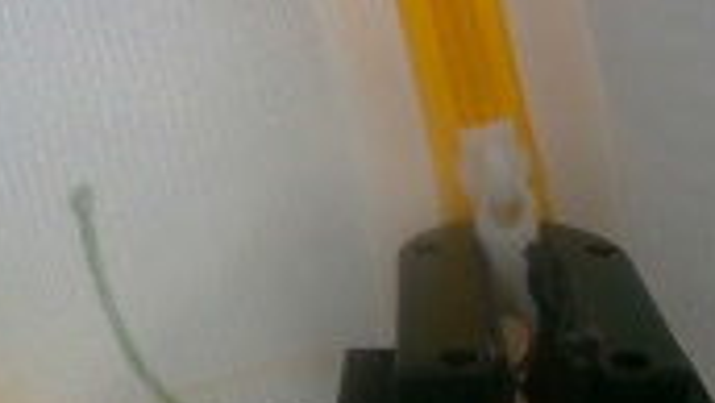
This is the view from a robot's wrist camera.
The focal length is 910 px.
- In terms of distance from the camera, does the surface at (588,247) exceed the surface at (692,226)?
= No.
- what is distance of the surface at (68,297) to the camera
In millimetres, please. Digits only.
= 125
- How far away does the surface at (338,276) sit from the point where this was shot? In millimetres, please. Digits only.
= 109
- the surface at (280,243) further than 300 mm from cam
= No.
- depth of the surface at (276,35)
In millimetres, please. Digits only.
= 126
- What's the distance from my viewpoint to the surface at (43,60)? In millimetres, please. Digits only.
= 123
